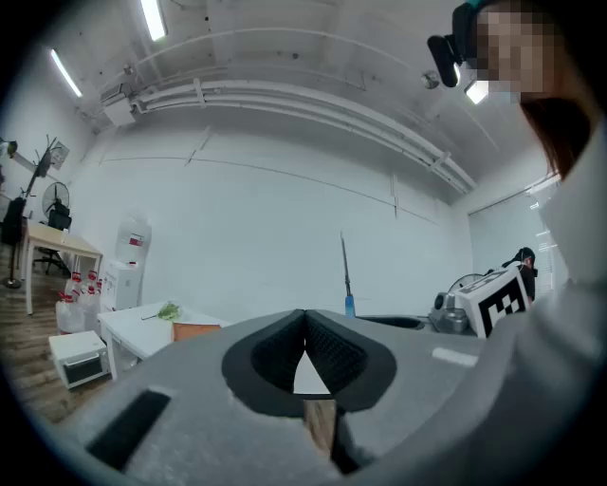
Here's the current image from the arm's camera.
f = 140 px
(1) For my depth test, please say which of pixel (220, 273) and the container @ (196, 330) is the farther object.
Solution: pixel (220, 273)
